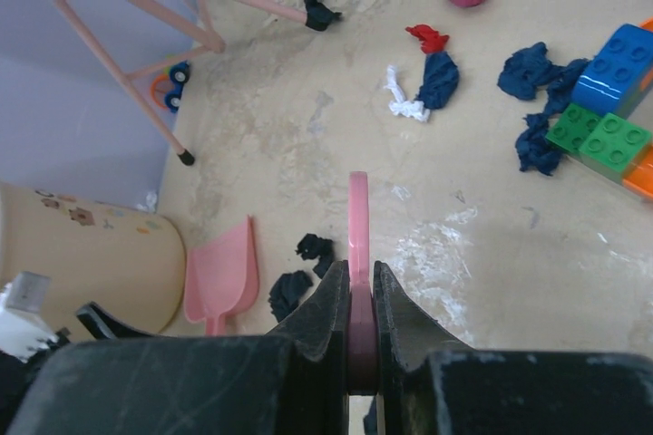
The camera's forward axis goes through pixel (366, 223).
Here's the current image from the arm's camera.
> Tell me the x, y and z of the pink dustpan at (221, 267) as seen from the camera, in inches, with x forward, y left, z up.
(22.5, 8.3, -2.6)
